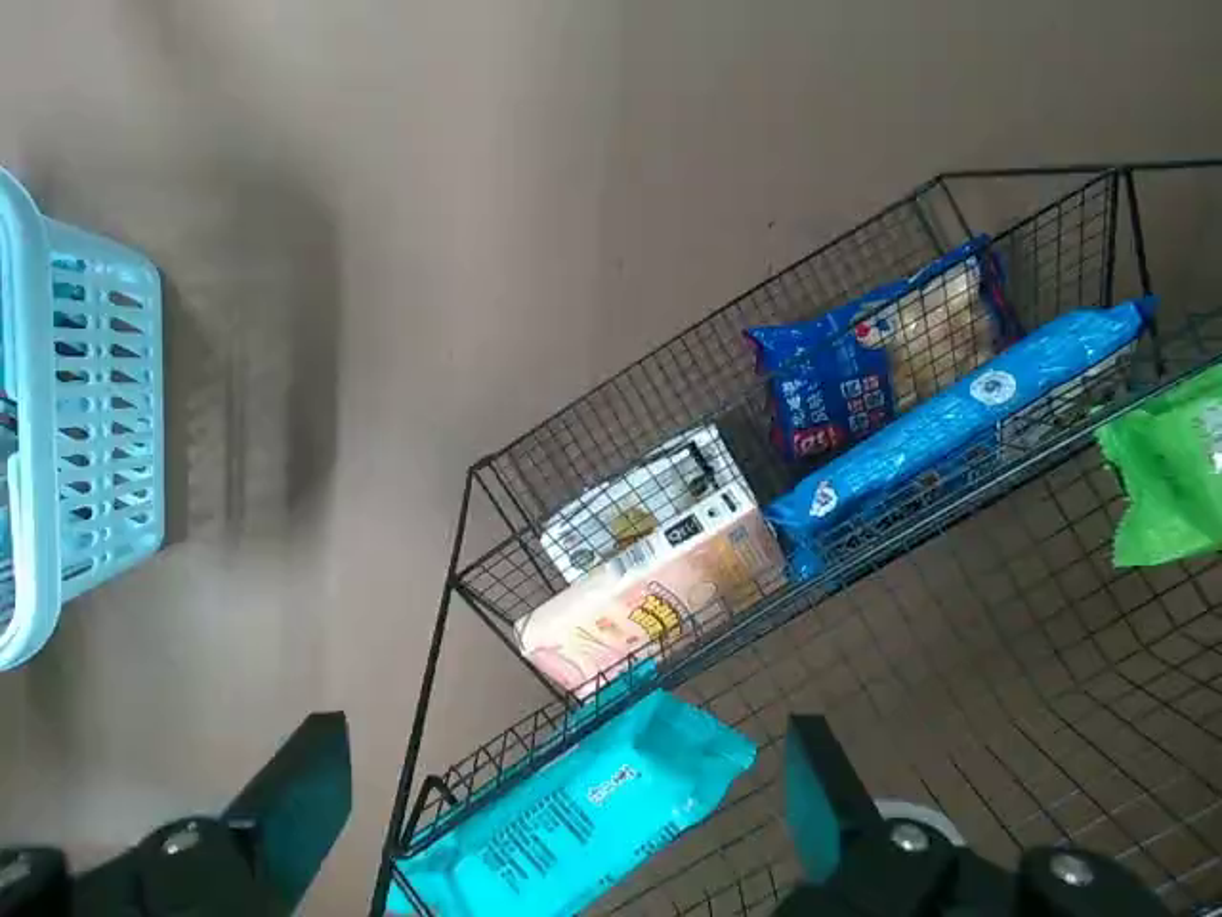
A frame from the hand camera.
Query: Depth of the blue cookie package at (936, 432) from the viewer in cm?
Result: About 39.4 cm
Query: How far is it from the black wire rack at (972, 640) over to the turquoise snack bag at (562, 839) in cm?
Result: About 49.1 cm
